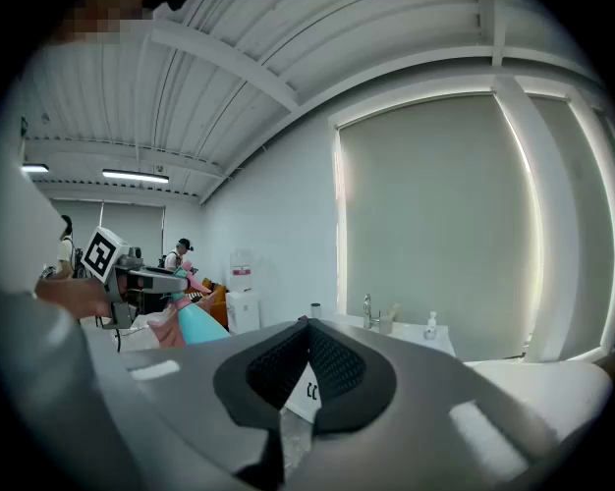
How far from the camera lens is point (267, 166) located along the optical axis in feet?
5.67

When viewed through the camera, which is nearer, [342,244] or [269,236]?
[342,244]

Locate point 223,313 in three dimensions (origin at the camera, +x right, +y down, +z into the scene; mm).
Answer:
(-1142, 927, 1756)

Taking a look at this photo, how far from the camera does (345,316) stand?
3.433 feet

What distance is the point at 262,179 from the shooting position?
1.78 metres

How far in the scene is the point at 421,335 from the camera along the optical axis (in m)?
0.65

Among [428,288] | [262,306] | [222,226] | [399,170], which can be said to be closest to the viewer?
[428,288]

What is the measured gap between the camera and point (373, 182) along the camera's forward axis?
1.06 metres

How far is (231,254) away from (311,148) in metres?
1.39

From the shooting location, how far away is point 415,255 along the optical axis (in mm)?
873

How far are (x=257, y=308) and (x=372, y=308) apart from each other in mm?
1254

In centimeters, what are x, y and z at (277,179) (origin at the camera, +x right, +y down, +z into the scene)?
(-34.0, -75.3, 158.3)

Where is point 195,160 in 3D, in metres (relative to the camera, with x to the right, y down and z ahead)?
(-1.947, -1.486, 2.025)

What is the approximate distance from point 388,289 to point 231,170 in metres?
2.76

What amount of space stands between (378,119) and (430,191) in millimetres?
811

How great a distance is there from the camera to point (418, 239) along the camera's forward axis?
865 mm

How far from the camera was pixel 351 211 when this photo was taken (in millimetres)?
1178

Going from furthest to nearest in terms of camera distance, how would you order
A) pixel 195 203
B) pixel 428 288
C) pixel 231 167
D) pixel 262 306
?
pixel 195 203
pixel 231 167
pixel 262 306
pixel 428 288

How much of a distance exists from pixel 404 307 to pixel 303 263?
2.879 ft

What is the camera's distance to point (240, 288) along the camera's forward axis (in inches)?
59.99

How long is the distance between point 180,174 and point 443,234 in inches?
166.41

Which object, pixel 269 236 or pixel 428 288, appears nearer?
pixel 428 288

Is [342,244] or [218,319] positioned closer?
[342,244]
